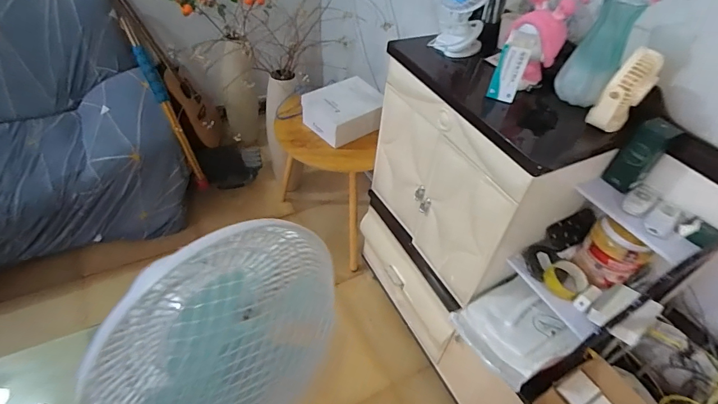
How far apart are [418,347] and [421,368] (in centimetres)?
7.3

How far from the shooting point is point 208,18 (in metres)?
1.712

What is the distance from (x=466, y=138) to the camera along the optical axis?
3.100 ft

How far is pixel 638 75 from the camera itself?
0.783 meters

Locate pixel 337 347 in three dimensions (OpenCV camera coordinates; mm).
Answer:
(-80, 536, 1429)

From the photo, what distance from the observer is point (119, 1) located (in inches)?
62.48

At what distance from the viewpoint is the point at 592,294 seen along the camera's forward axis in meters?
0.929

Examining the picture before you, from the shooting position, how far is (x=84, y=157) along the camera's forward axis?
4.497ft

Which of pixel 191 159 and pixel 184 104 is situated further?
pixel 184 104

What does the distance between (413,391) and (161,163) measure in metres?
1.273

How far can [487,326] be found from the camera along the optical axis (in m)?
1.022

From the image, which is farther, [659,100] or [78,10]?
[78,10]

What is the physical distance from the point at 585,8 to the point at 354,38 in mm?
984

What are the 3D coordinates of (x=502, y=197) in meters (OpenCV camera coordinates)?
(0.335, -0.011, 0.901)

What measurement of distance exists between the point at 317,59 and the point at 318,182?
698 mm

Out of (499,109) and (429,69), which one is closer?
(499,109)

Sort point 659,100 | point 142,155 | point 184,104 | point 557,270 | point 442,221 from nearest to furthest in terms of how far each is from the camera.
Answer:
point 659,100 < point 557,270 < point 442,221 < point 142,155 < point 184,104

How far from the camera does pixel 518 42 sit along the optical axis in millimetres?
870

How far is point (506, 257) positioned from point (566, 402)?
1.142 feet

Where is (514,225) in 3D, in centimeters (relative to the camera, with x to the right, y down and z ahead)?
(36.6, 5.5, 91.3)

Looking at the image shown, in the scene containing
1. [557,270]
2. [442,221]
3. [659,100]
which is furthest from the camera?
[442,221]

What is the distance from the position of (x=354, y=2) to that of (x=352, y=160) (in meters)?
0.704

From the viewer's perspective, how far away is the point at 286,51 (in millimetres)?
1530
